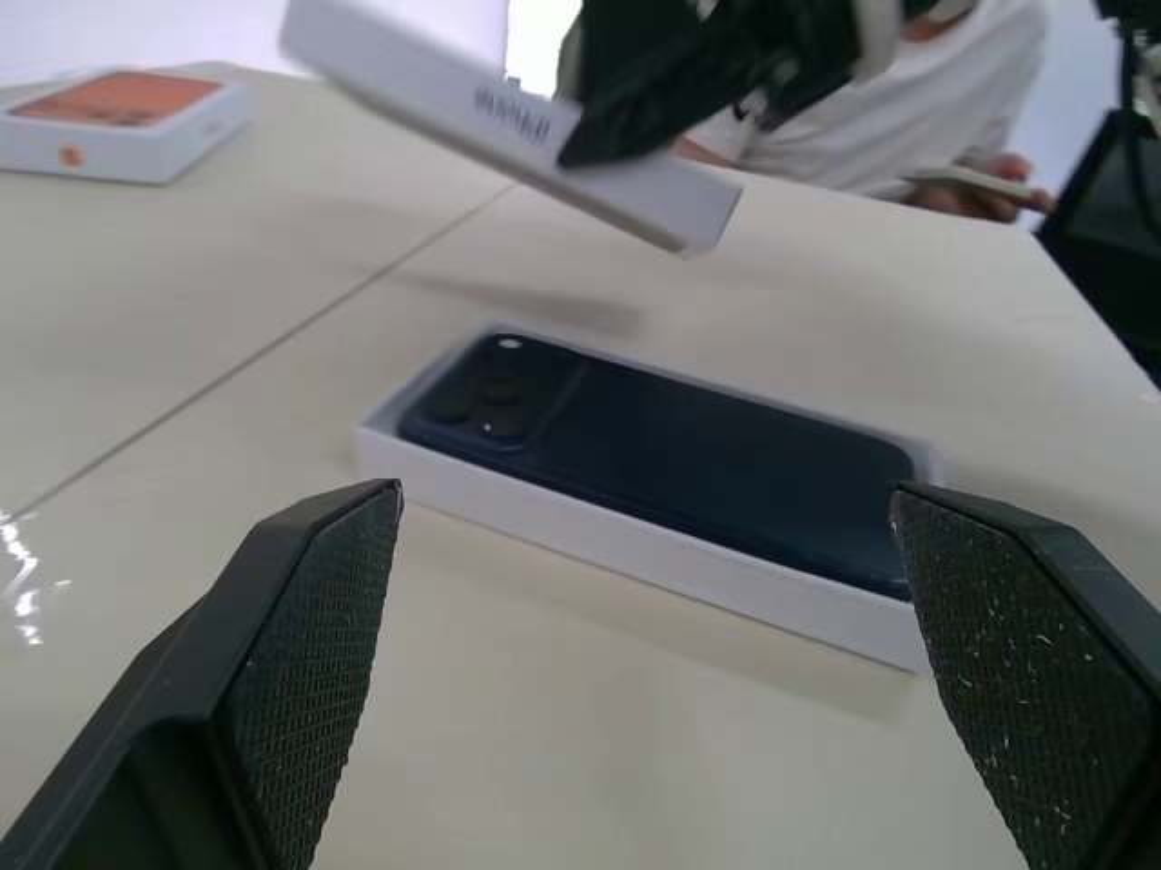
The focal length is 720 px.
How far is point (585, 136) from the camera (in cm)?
23.9
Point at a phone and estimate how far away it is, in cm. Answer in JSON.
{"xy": [590, 439], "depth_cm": 22.0}
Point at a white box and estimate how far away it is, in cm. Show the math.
Pixel: (409, 80)
Opposite edges: (484, 162), (520, 88)
Apparent span = √((520 - 484)² + (162 - 88)²) = 82 px
True span ≈ 2.8 cm
Distance = focal length × true span / apparent span = 720 × 2.8 / 82 = 24.6 cm
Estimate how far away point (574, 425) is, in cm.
22.5
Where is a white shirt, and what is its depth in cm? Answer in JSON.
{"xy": [949, 98], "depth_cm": 93.7}
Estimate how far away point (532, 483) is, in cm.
20.3
